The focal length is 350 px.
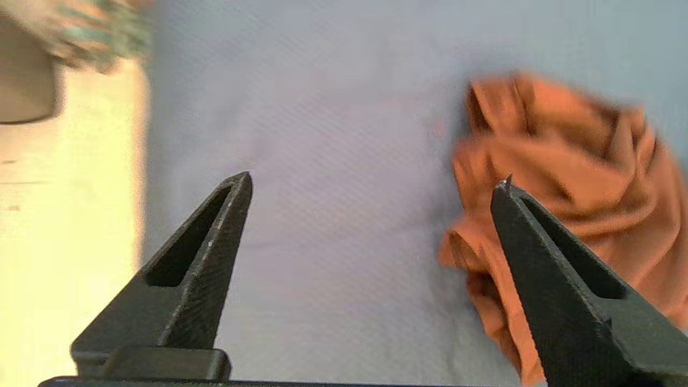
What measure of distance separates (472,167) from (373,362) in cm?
21.3

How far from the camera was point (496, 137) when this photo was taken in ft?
1.090

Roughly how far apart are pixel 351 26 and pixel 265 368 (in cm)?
36.9

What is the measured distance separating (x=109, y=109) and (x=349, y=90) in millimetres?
933

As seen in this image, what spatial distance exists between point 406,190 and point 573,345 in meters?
0.295

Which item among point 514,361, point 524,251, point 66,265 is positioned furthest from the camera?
point 66,265

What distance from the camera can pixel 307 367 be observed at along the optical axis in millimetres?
333

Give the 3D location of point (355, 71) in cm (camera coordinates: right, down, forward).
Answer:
(1.2, -13.8, 38.3)

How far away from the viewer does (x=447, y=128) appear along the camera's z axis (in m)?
0.385

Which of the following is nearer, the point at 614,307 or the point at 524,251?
the point at 614,307

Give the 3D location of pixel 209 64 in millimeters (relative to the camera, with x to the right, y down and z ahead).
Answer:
(-143, -140, 367)

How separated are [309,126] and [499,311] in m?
0.255

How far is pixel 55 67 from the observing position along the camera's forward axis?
0.988 meters

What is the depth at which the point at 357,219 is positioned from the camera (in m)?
0.358

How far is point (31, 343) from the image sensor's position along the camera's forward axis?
0.881 meters

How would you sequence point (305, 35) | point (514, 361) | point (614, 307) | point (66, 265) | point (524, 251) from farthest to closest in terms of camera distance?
point (66, 265) > point (305, 35) > point (514, 361) > point (524, 251) > point (614, 307)

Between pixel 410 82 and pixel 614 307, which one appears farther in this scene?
pixel 410 82

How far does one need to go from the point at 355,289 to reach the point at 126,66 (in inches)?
41.87

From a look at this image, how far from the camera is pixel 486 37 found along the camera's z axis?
410 mm

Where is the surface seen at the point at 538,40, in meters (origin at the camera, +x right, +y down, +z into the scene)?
(0.233, -0.188, 0.416)

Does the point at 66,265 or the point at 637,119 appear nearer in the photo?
the point at 637,119

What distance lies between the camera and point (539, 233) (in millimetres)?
93

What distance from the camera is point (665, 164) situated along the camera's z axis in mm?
313
